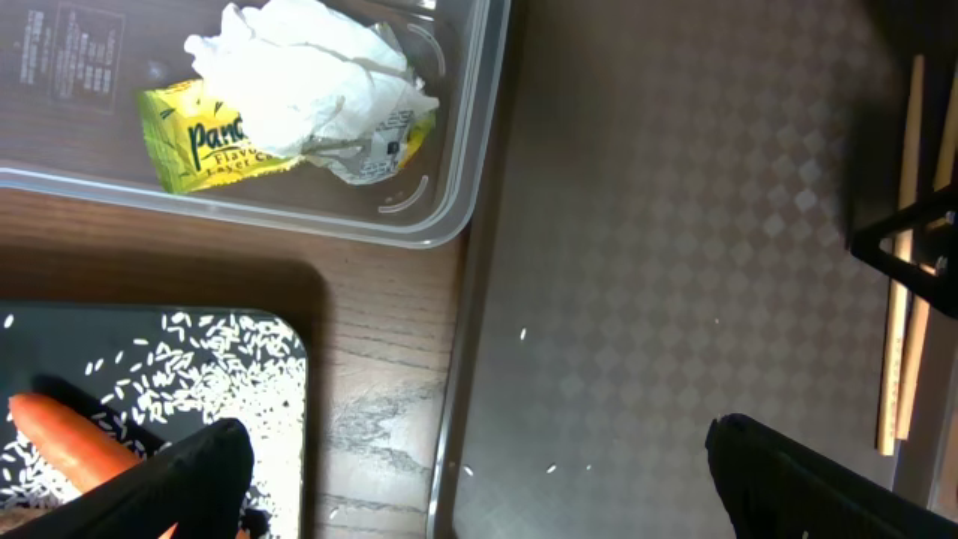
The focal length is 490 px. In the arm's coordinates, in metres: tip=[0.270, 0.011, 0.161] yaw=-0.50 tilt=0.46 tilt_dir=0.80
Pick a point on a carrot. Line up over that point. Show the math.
Carrot: pixel (68, 434)
Spot straight below the gripper: (438, 326)
Error right in the picture ≈ -0.175 m
Error up in the picture ≈ -0.048 m
Picture right, in the arm's axes = (cos(yaw), sin(yaw)) = (cos(-0.50), sin(-0.50)) = (0.878, -0.479)
Picture up, in the arm's axes = (-sin(yaw), cos(yaw)) = (0.479, 0.878)
Move = error right × picture right + error up × picture up = -0.175 × (0.878, -0.479) + (-0.048) × (0.479, 0.878) = (-0.177, 0.042) m
Goal = tip + move = (0.270, 0.011) + (-0.177, 0.042) = (0.093, 0.053) m
Distance to move = √((-0.177)² + 0.042²) = 0.182 m
Lined up to begin with (within 0.02 m)? 0.182 ≥ 0.02, so no
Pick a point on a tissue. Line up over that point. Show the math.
Tissue: pixel (324, 75)
Spot straight below the gripper: (438, 326)
Error right in the picture ≈ -0.053 m
Error up in the picture ≈ 0.117 m
Picture right, in the arm's axes = (cos(yaw), sin(yaw)) = (cos(-0.50), sin(-0.50)) = (0.878, -0.479)
Picture up, in the arm's axes = (-sin(yaw), cos(yaw)) = (0.479, 0.878)
Move = error right × picture right + error up × picture up = -0.053 × (0.878, -0.479) + 0.117 × (0.479, 0.878) = (0.010, 0.128) m
Goal = tip + move = (0.270, 0.011) + (0.010, 0.128) = (0.280, 0.139) m
Distance to move = √(0.010² + 0.128²) = 0.128 m
Lined up to begin with (within 0.02 m)? 0.128 ≥ 0.02, so no
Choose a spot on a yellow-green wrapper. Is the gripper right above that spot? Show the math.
Yellow-green wrapper: pixel (202, 138)
Spot straight below the gripper: (438, 326)
Error right in the picture ≈ -0.116 m
Error up in the picture ≈ 0.094 m
Picture right, in the arm's axes = (cos(yaw), sin(yaw)) = (cos(-0.50), sin(-0.50)) = (0.878, -0.479)
Picture up, in the arm's axes = (-sin(yaw), cos(yaw)) = (0.479, 0.878)
Move = error right × picture right + error up × picture up = -0.116 × (0.878, -0.479) + 0.094 × (0.479, 0.878) = (-0.057, 0.138) m
Goal = tip + move = (0.270, 0.011) + (-0.057, 0.138) = (0.213, 0.149) m
Distance to move = √((-0.057)² + 0.138²) = 0.149 m
Lined up (within 0.02 m)? 0.149 ≥ 0.02, so no
